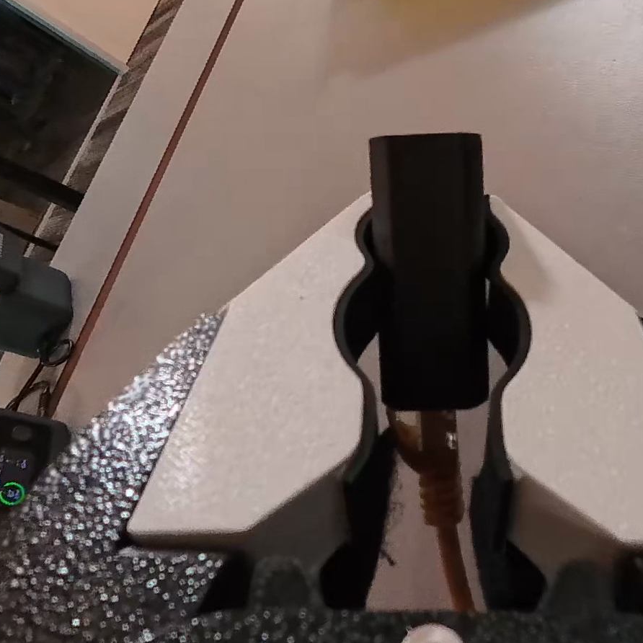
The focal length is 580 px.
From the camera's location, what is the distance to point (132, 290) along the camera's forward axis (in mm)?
428

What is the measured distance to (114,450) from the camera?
80mm

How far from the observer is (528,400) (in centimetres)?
7.7

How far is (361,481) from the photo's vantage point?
0.077 meters

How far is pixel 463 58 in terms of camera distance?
0.247m

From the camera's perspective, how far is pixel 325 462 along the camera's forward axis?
0.074m

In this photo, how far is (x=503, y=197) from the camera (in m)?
0.201

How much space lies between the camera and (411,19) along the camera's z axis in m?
0.291

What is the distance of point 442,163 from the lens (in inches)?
3.94
